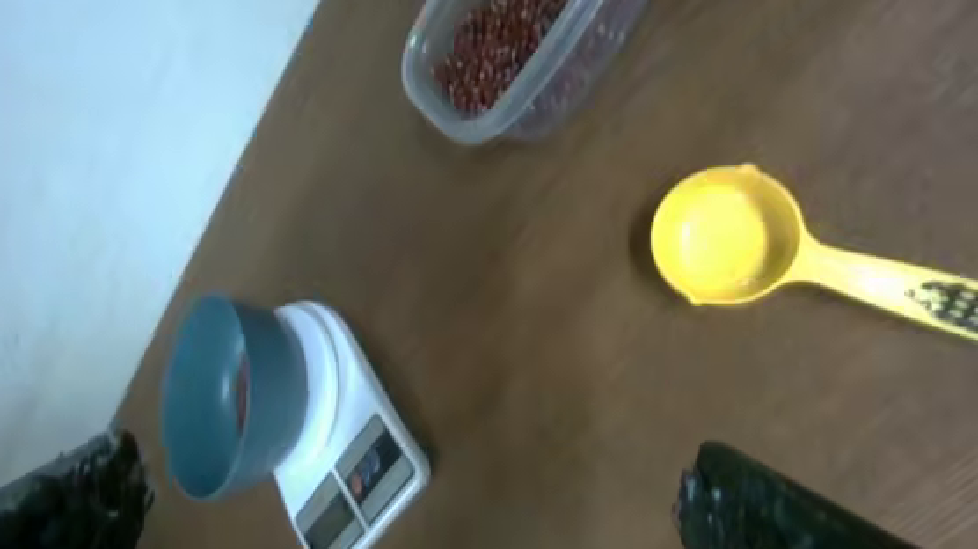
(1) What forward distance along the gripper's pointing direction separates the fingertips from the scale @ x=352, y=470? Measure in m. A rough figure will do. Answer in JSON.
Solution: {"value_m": 0.26}
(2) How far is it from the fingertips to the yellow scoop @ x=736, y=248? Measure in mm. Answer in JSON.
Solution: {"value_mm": 248}
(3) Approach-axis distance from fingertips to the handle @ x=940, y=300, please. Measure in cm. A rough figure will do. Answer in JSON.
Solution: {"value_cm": 13}
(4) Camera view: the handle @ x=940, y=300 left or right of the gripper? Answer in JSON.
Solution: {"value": "right"}
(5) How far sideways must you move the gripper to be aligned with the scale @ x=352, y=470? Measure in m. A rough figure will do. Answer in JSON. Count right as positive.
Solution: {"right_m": -0.05}
